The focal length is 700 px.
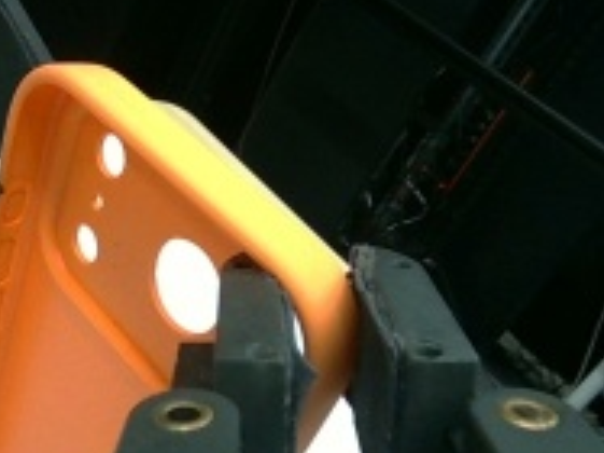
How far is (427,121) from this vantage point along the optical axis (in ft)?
6.614

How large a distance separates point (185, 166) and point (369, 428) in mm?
40

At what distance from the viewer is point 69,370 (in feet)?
0.437

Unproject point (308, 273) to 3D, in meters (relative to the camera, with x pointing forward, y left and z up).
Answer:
(0.089, -0.001, -0.006)

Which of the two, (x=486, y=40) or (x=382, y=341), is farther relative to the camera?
(x=486, y=40)

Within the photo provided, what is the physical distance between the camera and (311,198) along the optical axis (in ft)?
5.729

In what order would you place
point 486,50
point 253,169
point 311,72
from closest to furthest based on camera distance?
point 311,72
point 253,169
point 486,50

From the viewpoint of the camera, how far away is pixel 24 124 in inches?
4.39

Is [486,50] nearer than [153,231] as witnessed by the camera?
No

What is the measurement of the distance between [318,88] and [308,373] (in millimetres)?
1588

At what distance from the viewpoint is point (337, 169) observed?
170.3 cm

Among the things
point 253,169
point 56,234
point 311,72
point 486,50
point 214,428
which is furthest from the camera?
point 486,50

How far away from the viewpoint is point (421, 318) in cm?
8.1

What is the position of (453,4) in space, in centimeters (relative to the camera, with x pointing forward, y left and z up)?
(152.9, -31.7, 46.5)

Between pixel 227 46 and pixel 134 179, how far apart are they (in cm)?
150.4

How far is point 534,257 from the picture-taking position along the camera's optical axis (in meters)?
1.710

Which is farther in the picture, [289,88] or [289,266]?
[289,88]

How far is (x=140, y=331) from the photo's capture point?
0.116 metres

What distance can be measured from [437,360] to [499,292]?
1.783 metres

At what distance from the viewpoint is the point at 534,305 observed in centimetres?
184.6

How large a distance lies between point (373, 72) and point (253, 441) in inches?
62.09

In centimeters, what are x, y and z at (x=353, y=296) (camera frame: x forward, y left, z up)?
(9.1, -0.7, -0.9)

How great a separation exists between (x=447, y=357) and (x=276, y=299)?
22mm
